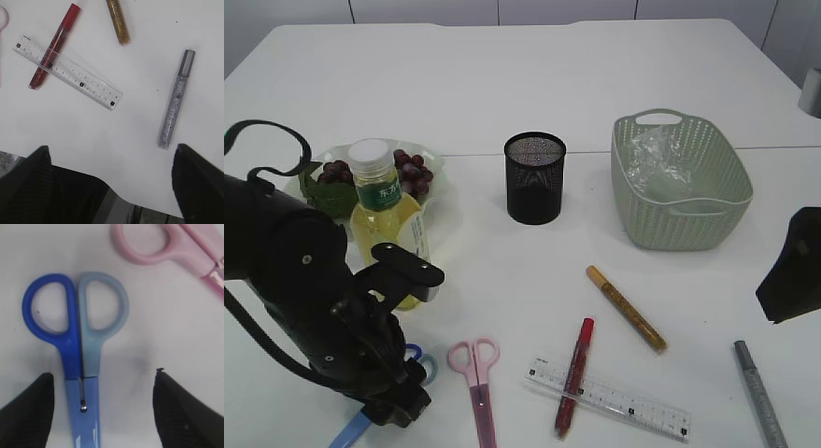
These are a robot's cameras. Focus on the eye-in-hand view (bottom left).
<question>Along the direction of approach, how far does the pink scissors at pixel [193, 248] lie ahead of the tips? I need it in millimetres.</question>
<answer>approx. 17 millimetres</answer>
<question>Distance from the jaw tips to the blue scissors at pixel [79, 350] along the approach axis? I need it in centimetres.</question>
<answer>approx. 0.7 centimetres</answer>
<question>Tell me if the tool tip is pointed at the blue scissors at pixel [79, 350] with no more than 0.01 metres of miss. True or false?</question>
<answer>false</answer>
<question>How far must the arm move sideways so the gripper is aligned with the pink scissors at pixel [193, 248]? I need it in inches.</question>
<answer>1.7 inches right</answer>
